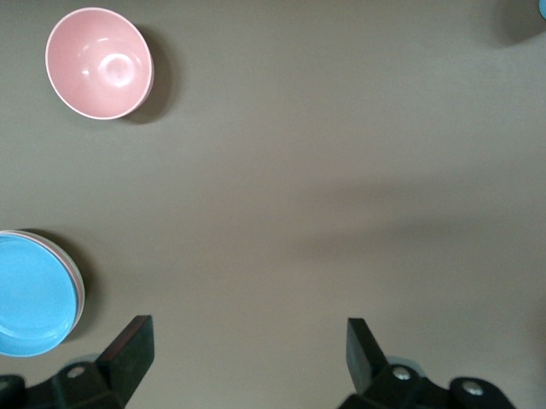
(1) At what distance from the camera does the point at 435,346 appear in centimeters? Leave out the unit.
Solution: 56.0
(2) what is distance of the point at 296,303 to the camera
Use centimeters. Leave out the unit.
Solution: 54.2
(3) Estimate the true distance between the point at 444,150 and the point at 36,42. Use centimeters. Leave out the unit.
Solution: 61.3
